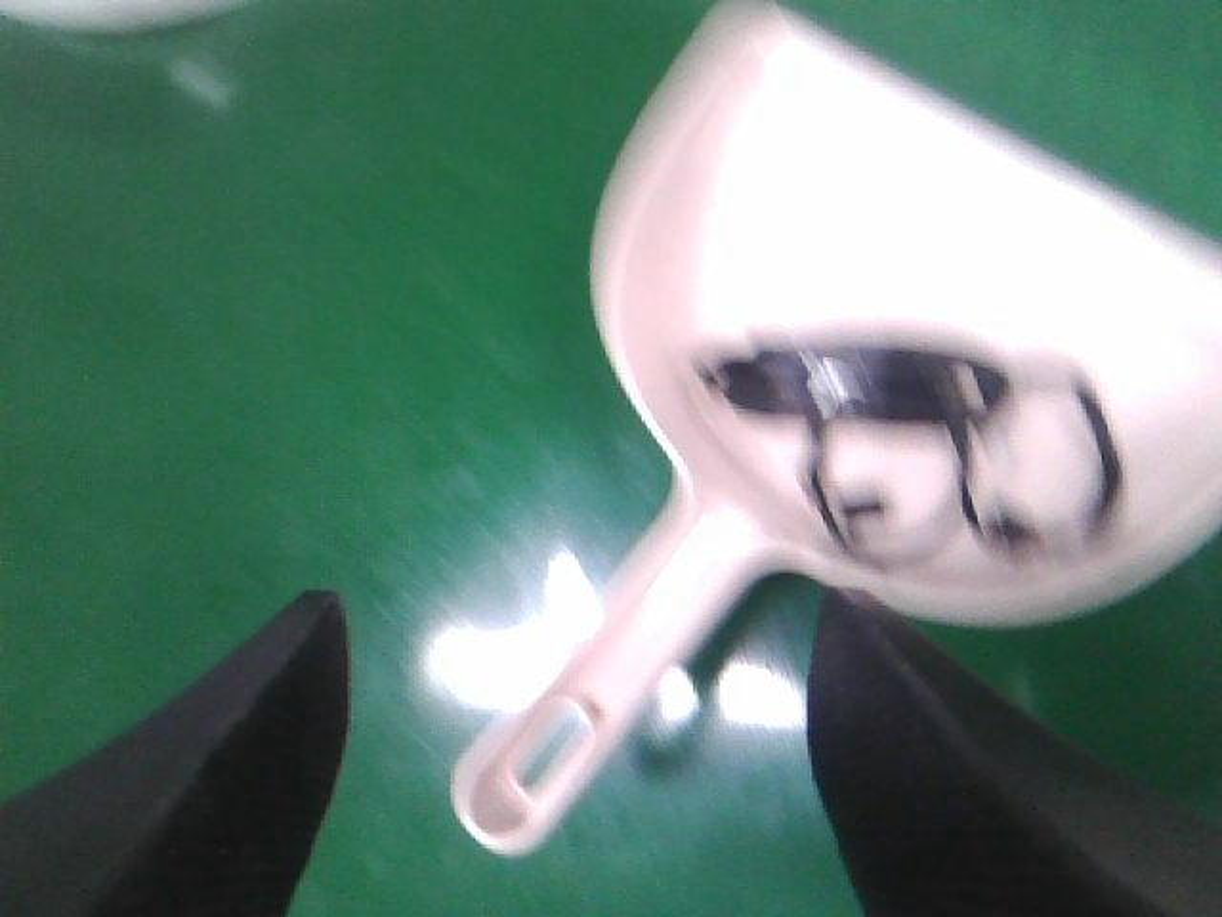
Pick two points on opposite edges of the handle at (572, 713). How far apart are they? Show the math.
True size: about 12.8 cm
Edge pixels: (473, 833), (739, 511)
Apparent size = sqrt((739 - 473)^2 + (833 - 511)^2) = 418 px
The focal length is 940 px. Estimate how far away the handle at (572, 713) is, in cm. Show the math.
Depth = focal length * true size / apparent size = 940 * 12.8 / 418 = 28.8 cm
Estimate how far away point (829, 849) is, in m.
0.334
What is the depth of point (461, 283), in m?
0.425
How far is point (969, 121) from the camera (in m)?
0.360
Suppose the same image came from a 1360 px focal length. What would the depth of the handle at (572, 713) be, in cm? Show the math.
Depth = focal length * true size / apparent size = 1360 * 12.8 / 418 = 41.6 cm
